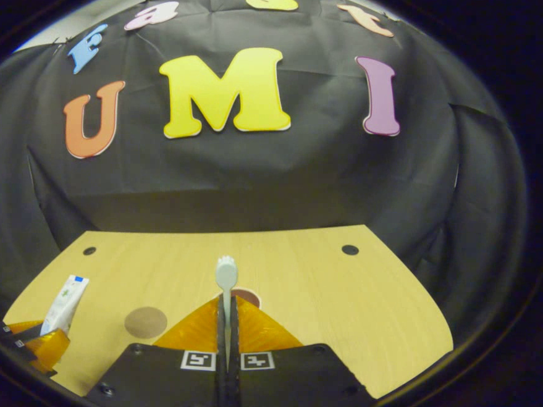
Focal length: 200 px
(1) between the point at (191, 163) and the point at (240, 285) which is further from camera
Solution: The point at (191, 163)
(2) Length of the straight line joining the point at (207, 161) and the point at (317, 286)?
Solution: 43.3 cm
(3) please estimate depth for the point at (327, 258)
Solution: 48.1 cm
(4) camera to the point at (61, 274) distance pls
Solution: 30.2 cm
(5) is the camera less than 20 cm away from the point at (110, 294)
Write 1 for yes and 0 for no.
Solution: 0
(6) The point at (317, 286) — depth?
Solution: 38.6 cm
